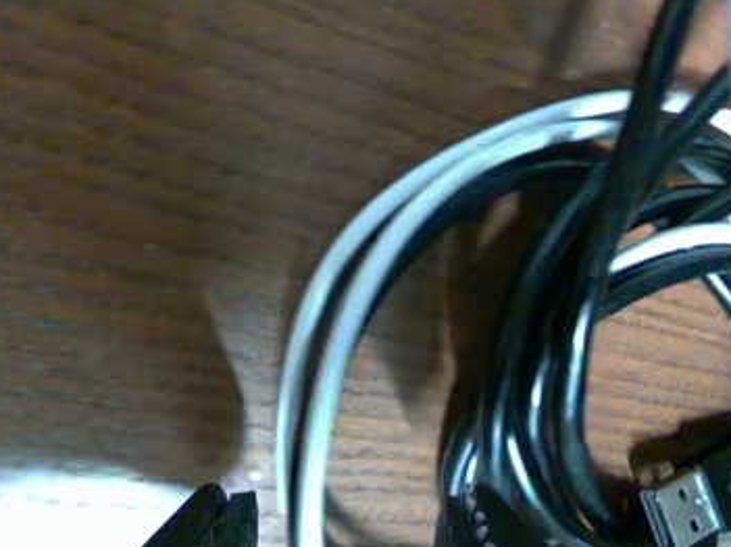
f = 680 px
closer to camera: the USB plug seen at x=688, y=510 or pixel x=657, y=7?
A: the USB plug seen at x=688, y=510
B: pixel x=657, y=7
B: pixel x=657, y=7
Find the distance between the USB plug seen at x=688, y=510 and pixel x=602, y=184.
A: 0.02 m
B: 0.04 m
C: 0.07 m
C: 0.07 m
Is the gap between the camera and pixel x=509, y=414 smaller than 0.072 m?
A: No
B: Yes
A: No
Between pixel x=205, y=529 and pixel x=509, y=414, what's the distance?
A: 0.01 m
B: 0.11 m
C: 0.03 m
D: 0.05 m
D: 0.05 m
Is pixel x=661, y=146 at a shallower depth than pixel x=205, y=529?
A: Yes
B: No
B: No
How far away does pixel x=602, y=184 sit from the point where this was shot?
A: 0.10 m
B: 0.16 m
A: 0.10 m
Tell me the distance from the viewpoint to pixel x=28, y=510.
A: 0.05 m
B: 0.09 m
B: 0.09 m
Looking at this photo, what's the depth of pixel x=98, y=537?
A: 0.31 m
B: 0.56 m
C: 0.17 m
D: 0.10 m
D: 0.10 m
